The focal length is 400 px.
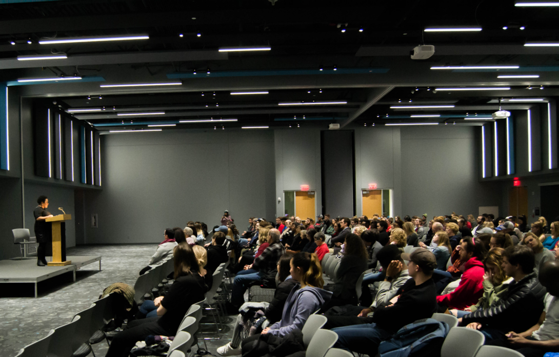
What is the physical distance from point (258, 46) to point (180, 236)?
412cm

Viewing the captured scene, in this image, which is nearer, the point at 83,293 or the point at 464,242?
the point at 464,242

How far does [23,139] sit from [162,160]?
6.87 meters

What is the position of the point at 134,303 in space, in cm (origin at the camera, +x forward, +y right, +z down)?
(405, -149, 128)

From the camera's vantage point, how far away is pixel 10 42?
7.92 metres

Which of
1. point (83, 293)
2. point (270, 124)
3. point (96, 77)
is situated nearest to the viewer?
point (83, 293)

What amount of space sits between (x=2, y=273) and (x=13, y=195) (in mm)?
4625

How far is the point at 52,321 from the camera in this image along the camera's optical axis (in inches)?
213

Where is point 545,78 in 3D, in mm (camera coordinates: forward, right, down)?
(10656, 7171, -2704)

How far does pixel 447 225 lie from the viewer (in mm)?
6617

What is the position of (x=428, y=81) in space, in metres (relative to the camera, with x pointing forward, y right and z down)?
(10.52, 3.97, -2.57)

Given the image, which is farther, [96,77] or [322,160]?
[322,160]

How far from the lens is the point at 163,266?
236 inches

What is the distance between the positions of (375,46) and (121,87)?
6.78 metres

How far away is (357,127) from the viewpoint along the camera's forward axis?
17.2m

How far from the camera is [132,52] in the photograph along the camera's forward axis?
8.66 meters

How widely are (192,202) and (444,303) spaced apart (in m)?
15.1

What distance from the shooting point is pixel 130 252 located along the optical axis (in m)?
13.9

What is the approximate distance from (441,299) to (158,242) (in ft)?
50.6

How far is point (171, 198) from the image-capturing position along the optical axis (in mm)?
17859

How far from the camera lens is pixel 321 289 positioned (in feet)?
10.7

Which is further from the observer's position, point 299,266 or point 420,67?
point 420,67

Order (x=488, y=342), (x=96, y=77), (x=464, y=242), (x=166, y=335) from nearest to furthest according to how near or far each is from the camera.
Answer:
(x=488, y=342), (x=166, y=335), (x=464, y=242), (x=96, y=77)
